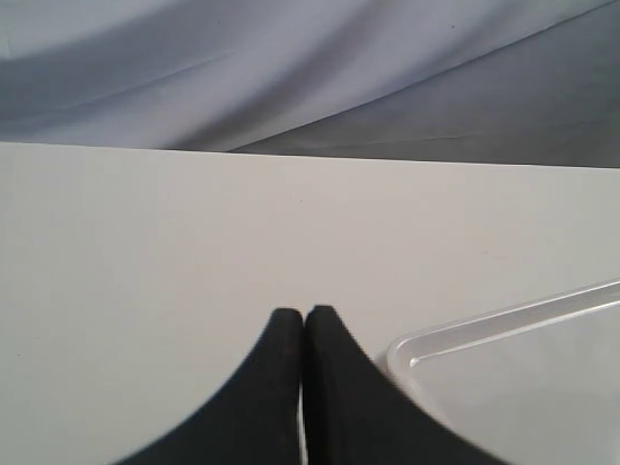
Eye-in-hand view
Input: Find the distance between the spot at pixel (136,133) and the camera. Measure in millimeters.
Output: around 1202 mm
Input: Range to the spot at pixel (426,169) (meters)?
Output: around 0.681 m
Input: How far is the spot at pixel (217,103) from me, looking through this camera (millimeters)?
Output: around 1183 mm
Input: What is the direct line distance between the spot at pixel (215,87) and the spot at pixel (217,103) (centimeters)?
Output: around 3.5 cm
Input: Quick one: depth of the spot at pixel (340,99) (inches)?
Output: around 47.4 in
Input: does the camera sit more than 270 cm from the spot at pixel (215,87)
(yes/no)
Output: no
